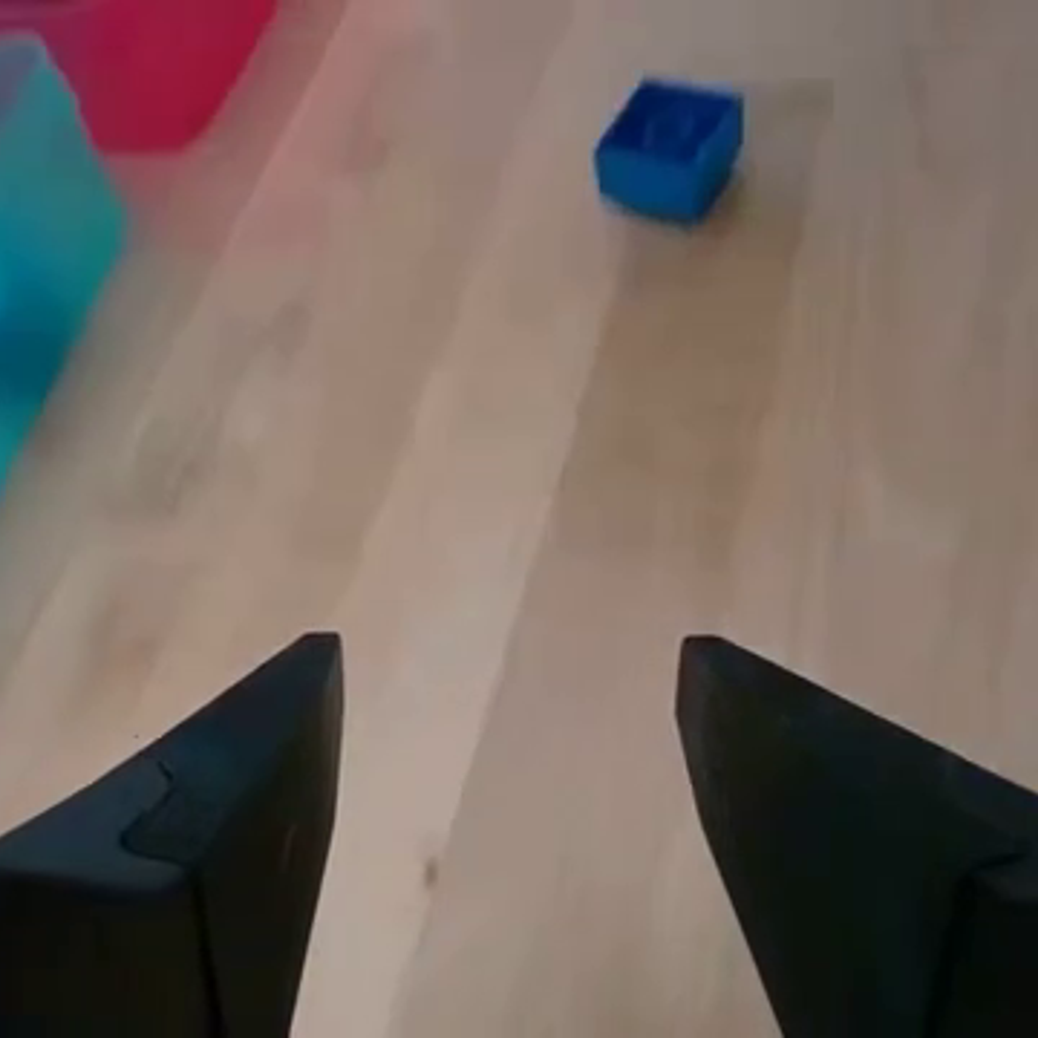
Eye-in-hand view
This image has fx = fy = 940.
The physical width of the small blue block seen at (667,148) comes out to 3.9 cm.
